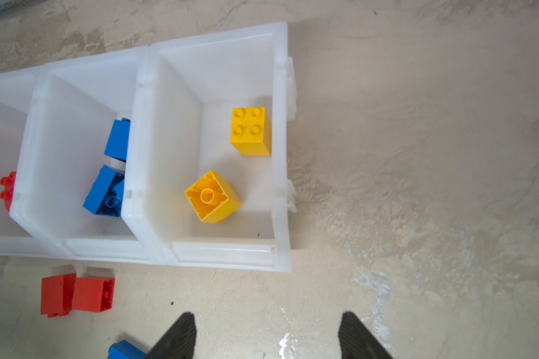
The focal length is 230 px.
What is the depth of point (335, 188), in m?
0.225
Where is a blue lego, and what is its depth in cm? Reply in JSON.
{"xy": [125, 355], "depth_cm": 23.1}
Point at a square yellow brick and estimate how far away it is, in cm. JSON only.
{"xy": [249, 120], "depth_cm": 21.0}
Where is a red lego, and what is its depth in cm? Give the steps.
Pixel: (58, 286)
Endpoints: (41, 294), (73, 296)
Apparent span = √((73 - 41)² + (296 - 294)²) = 32 px
Actual span ≈ 3.5 cm
Depth = focal length × actual span / apparent span = 230 × 3.5 / 32 = 25.2 cm
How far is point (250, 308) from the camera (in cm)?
22.6
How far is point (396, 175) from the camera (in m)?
0.215
